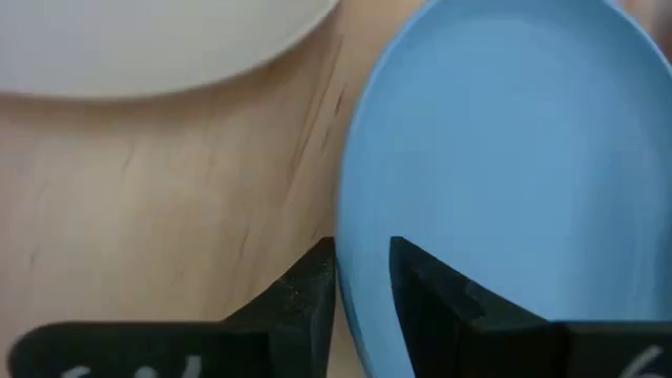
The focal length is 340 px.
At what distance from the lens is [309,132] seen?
12.3 centimetres

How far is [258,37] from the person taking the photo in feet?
0.388

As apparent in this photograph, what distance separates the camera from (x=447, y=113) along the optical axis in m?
0.132

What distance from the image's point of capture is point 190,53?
0.359 feet

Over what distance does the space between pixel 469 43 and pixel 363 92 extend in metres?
0.056

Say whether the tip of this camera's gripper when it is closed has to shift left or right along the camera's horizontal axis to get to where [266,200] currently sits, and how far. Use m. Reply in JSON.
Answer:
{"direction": "left", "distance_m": 0.033}

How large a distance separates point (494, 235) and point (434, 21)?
87mm

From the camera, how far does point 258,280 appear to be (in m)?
0.114

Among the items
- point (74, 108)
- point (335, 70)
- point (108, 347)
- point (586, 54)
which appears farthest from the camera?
point (586, 54)

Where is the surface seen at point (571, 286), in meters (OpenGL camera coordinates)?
(0.109, -0.043, -0.154)

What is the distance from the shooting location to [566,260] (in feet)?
0.506

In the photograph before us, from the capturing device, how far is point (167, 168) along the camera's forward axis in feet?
0.346

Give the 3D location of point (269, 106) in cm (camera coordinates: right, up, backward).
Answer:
(-2.2, 2.9, -11.8)

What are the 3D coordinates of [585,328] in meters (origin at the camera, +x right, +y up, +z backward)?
(0.026, -0.014, -0.035)

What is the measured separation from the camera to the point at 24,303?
0.298ft

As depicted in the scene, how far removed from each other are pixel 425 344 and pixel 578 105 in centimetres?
14.3

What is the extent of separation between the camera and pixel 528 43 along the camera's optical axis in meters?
0.144

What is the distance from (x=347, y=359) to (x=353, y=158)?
0.239 feet

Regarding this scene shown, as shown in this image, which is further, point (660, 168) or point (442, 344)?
point (660, 168)

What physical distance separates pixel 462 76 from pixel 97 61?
0.411ft

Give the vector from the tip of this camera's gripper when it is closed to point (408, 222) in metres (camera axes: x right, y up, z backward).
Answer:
(0.017, 0.007, -0.014)

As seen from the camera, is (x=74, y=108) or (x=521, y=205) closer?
(x=74, y=108)

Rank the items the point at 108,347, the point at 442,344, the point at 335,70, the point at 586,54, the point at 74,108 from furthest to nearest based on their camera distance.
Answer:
1. the point at 586,54
2. the point at 335,70
3. the point at 74,108
4. the point at 442,344
5. the point at 108,347

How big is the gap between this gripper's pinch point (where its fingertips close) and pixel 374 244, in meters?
0.006

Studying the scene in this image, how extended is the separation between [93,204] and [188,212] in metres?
0.026

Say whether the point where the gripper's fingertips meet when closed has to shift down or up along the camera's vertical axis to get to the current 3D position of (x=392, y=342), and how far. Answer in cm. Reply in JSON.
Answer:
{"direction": "down", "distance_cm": 3.1}

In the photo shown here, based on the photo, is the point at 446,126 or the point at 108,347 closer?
the point at 108,347
